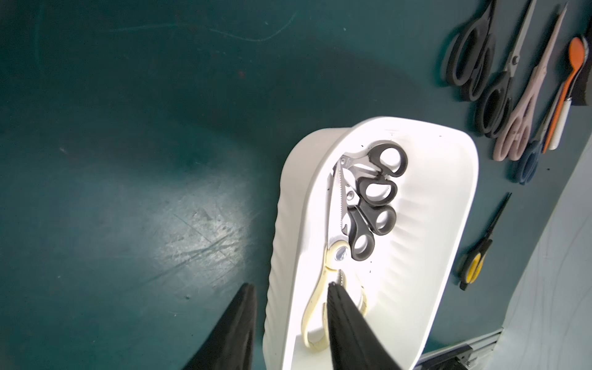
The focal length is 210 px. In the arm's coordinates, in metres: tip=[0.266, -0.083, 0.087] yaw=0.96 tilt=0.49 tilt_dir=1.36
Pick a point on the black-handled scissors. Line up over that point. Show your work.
Black-handled scissors: pixel (473, 49)
Spot straight below the gripper: (249, 222)
Gap right in the image ≈ 0.237 m
Gap up in the image ≈ 0.137 m
Image right, in the arm's axes = (cos(yaw), sin(yaw)) = (cos(0.96), sin(0.96)) = (0.574, 0.819)
Image up, in the arm's axes = (-sin(yaw), cos(yaw)) = (-0.819, 0.574)
Move = gap right × image right + gap up × image up = 0.237 × (0.574, 0.819) + 0.137 × (-0.819, 0.574) = (0.024, 0.273) m
Goal = tip + move = (0.266, -0.083) + (0.024, 0.273) = (0.290, 0.190) m
Length of the move = √(0.024² + 0.273²) = 0.274 m
Lined up already (within 0.02 m)? 0.274 ≥ 0.02, so no
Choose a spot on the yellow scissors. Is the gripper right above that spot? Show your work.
Yellow scissors: pixel (338, 262)
Spot straight below the gripper: (249, 222)
Gap right in the image ≈ 0.080 m
Gap up in the image ≈ -0.053 m
Image right, in the arm's axes = (cos(yaw), sin(yaw)) = (cos(0.96), sin(0.96)) = (0.574, 0.819)
Image up, in the arm's axes = (-sin(yaw), cos(yaw)) = (-0.819, 0.574)
Move = gap right × image right + gap up × image up = 0.080 × (0.574, 0.819) + (-0.053) × (-0.819, 0.574) = (0.089, 0.035) m
Goal = tip + move = (0.266, -0.083) + (0.089, 0.035) = (0.355, -0.048) m
Length of the move = √(0.089² + 0.035²) = 0.096 m
Lined up (within 0.02 m)? 0.096 ≥ 0.02, so no
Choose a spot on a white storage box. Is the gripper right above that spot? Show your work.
White storage box: pixel (404, 273)
Spot straight below the gripper: (249, 222)
Gap right in the image ≈ 0.148 m
Gap up in the image ≈ -0.071 m
Image right, in the arm's axes = (cos(yaw), sin(yaw)) = (cos(0.96), sin(0.96)) = (0.574, 0.819)
Image up, in the arm's axes = (-sin(yaw), cos(yaw)) = (-0.819, 0.574)
Move = gap right × image right + gap up × image up = 0.148 × (0.574, 0.819) + (-0.071) × (-0.819, 0.574) = (0.143, 0.080) m
Goal = tip + move = (0.266, -0.083) + (0.143, 0.080) = (0.409, -0.003) m
Length of the move = √(0.143² + 0.080²) = 0.164 m
Lined up (within 0.02 m)? 0.164 ≥ 0.02, so no
